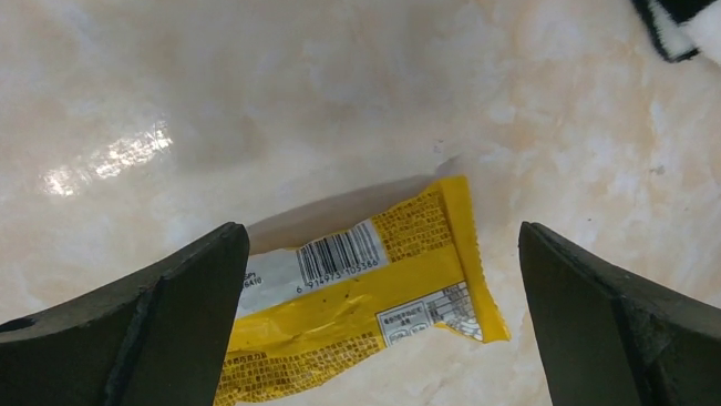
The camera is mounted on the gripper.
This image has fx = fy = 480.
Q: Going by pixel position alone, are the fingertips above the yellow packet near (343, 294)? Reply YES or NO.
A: YES
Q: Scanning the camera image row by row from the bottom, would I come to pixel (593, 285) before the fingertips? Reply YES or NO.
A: YES
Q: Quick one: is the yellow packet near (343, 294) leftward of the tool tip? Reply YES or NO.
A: YES
